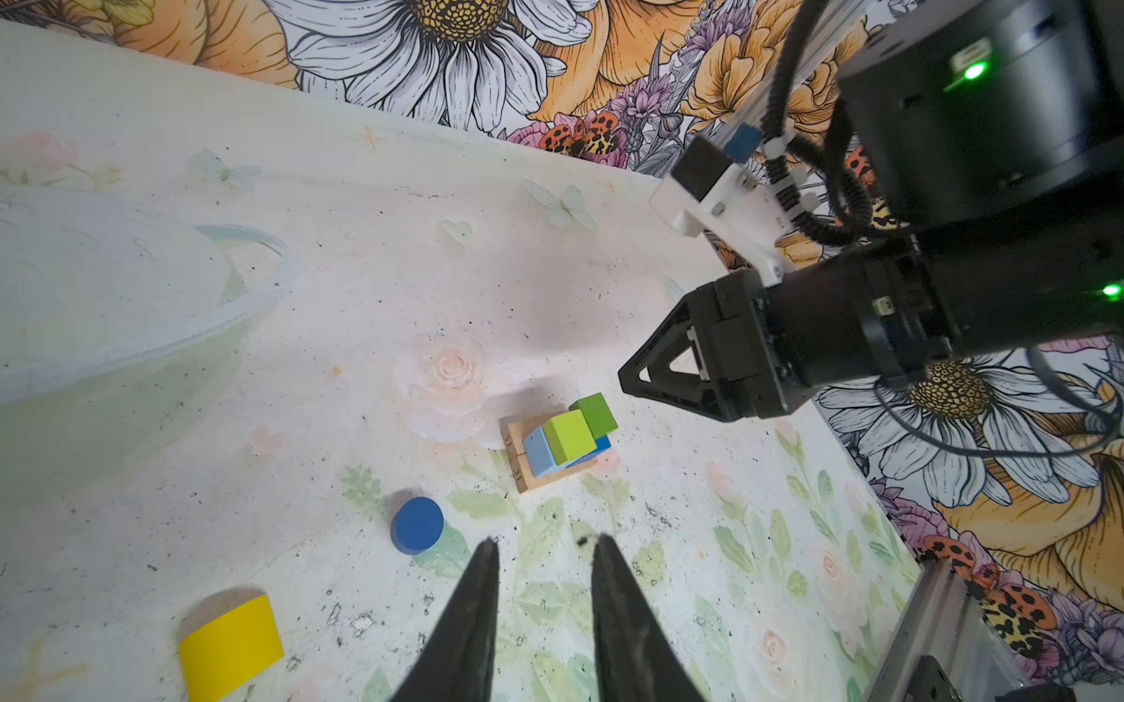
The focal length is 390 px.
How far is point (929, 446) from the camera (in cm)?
59.4
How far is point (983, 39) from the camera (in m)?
0.109
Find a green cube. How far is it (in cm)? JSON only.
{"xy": [595, 408], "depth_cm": 31.1}
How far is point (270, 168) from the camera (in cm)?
34.5
